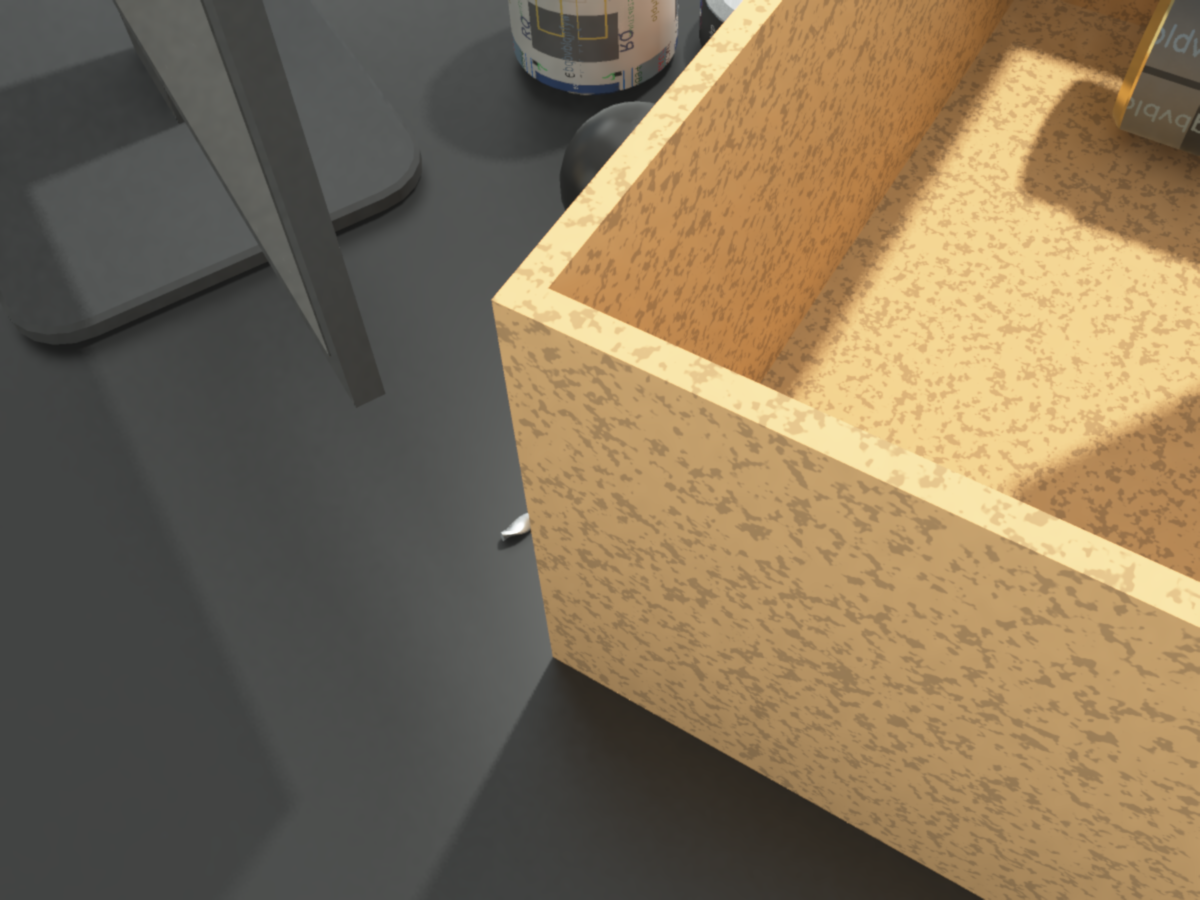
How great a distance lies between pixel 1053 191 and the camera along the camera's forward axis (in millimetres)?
477

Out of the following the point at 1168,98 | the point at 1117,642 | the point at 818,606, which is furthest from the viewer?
the point at 1168,98

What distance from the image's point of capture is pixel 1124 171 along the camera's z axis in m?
0.481

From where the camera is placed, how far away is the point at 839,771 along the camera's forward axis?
0.325m

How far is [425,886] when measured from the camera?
34.5 centimetres

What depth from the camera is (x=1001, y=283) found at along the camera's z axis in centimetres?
45.2

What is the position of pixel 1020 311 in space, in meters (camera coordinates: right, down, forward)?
(0.152, -0.050, 0.445)

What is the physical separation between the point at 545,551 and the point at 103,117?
31.6 centimetres

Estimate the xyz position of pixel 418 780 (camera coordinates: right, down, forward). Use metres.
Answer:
(-0.053, 0.097, 0.362)

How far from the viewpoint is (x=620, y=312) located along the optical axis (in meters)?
0.281

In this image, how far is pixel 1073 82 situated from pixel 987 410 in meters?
0.176

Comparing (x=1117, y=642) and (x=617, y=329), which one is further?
(x=617, y=329)

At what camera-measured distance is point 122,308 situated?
45.4 centimetres

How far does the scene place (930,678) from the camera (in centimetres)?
25.8

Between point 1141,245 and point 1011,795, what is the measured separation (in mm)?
261

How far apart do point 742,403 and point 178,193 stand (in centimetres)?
33.7

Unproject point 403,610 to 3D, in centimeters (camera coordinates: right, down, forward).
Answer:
(-6.3, 5.1, 39.2)

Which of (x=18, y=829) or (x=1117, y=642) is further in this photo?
(x=18, y=829)

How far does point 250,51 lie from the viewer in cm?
21.4

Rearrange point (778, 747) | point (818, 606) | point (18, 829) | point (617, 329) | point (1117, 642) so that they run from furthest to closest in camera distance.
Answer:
point (18, 829)
point (778, 747)
point (818, 606)
point (617, 329)
point (1117, 642)

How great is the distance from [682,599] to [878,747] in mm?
60

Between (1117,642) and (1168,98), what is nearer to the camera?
(1117,642)

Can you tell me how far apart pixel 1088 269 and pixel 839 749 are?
0.233 m
